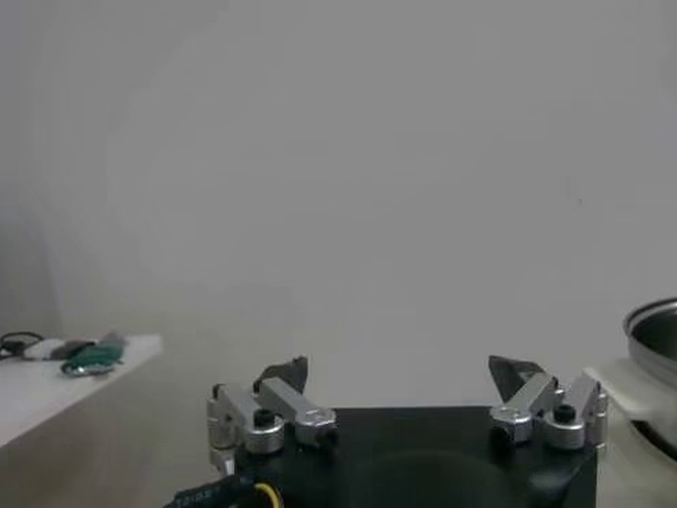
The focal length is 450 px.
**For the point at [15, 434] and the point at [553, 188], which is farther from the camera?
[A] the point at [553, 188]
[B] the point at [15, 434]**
[A]

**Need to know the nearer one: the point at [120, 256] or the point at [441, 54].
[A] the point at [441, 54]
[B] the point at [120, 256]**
[A]

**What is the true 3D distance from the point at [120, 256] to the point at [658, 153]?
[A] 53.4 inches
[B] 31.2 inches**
[B]

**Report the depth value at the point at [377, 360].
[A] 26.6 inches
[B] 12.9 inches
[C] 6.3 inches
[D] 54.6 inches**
[A]

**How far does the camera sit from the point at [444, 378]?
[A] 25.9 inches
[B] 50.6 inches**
[A]

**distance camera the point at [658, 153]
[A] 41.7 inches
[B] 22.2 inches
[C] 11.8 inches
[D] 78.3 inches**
[B]

